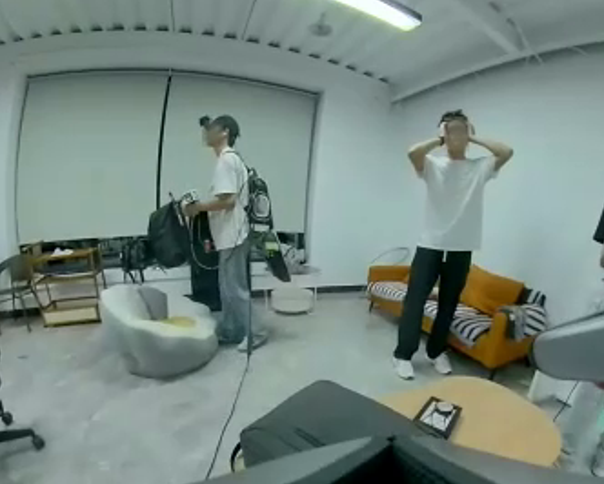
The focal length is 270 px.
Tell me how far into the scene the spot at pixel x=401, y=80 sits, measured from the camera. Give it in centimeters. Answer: 333.7cm
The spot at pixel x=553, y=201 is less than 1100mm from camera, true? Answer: no
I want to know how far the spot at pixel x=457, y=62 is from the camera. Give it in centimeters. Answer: 241.4cm
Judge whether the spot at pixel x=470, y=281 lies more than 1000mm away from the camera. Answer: yes
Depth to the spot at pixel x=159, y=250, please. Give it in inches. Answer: 72.3in
